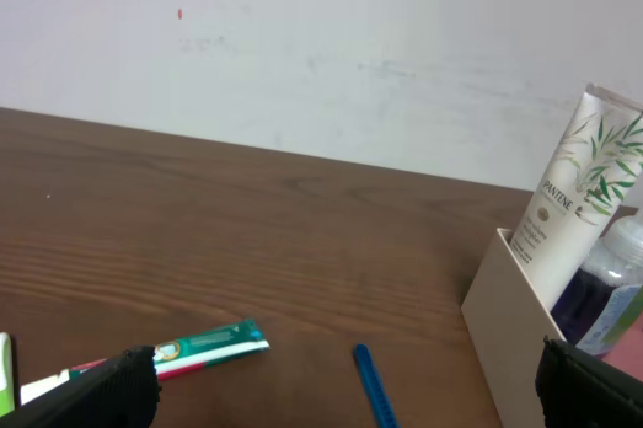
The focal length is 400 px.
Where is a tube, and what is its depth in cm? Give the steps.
Pixel: (616, 130)
Edges: (522, 267), (632, 102)
Size in pixels = sqrt((632 - 522)^2 + (267 - 102)^2) = 198 px
Physical size: about 12.3 cm
Depth = focal length * physical size / size in pixels = 400 * 12.3 / 198 = 24.8 cm
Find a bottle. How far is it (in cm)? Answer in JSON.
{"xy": [614, 287], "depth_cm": 28.0}
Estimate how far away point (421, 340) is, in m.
0.331
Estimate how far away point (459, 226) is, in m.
0.505
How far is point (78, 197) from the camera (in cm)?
41.3
